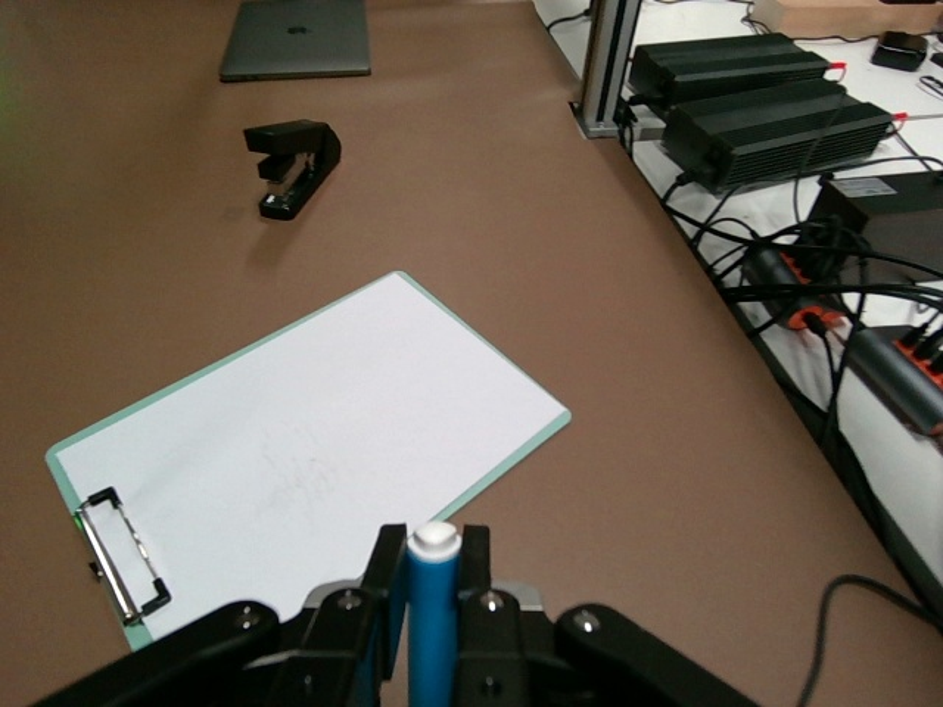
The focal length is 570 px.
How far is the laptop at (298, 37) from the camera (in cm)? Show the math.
Real size ~ 21.4 cm
Edges: (228, 41), (367, 34)
Size in pixels = sqrt((367 - 228)**2 + (41 - 34)**2) = 139 px
Depth = focal length * real size / size in pixels = 570 * 21.4 / 139 = 87.8 cm
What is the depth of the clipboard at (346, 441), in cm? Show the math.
Real size ~ 30.3 cm
Edges: (107, 564), (507, 359)
Size in pixels = sqrt((507 - 107)**2 + (564 - 359)**2) = 449 px
Depth = focal length * real size / size in pixels = 570 * 30.3 / 449 = 38.5 cm
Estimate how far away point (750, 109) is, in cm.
67.7
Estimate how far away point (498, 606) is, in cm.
11.7
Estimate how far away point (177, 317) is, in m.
0.49
